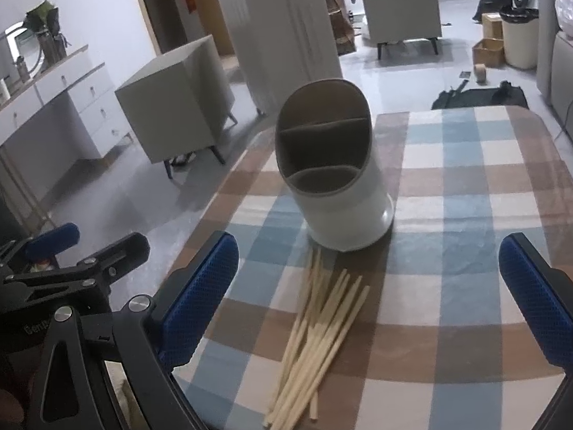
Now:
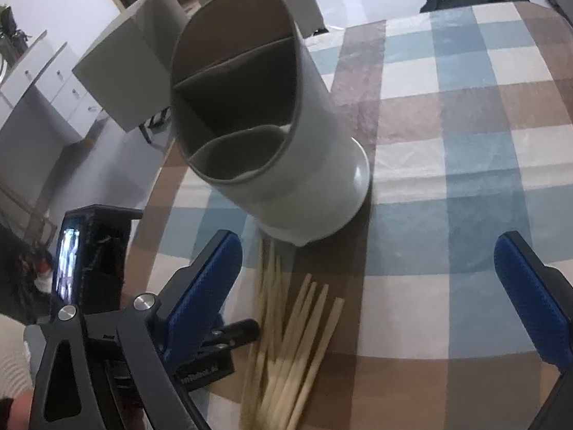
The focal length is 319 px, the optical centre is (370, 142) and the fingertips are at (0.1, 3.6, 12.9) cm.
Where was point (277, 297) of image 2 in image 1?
[319, 284]
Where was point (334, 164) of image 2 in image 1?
[374, 201]
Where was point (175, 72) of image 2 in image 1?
[281, 122]
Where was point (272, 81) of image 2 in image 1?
[349, 141]
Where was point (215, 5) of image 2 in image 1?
[314, 87]
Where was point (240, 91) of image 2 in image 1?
[325, 144]
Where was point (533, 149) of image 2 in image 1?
[503, 205]
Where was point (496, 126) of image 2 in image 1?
[480, 191]
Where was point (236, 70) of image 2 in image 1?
[327, 130]
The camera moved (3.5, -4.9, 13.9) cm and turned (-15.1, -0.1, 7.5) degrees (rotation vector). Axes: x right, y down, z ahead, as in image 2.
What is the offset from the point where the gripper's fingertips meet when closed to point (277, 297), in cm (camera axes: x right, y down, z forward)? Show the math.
In image 1: (319, 284)
Lens distortion: noticeable, but triangulation still works here
Without the rotation = (319, 284) rotated by (15.1, 0.1, -7.5) degrees = (336, 197)
Disparity in y = 197 - 297 = -100 px
Pixels from centre = 197 - 142 = 55 px
Depth = (focal length · move down - pixels from centre · move ahead) / disparity = (319 · (-4.9) - 55 · 13.9) / (-100) = (-1563.1 - 764.5) / (-100) = -2327.6 / (-100) = 23.3 cm
Right of the camera ≈ -7.7 cm
Down from the camera ≈ 12.8 cm
Offset = (right, down, depth) - fingertips = (-7.7, 12.8, 23.3) - (0.1, 3.6, 12.9) = (-7.8, 9.2, 10.4) cm
Is that point where the fingertips would close? no
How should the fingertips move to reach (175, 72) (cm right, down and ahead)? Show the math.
In image 1: (281, 122)
Lens distortion: too large to triangulate
Depth by eye ≈ 20.2 cm
Right of the camera ≈ -14.6 cm
Down from the camera ≈ -5.3 cm
Offset = (right, down, depth) - fingertips = (-14.6, -5.3, 20.2) - (0.1, 3.6, 12.9) = (-14.7, -8.9, 7.3) cm
Is that point where the fingertips would close? no
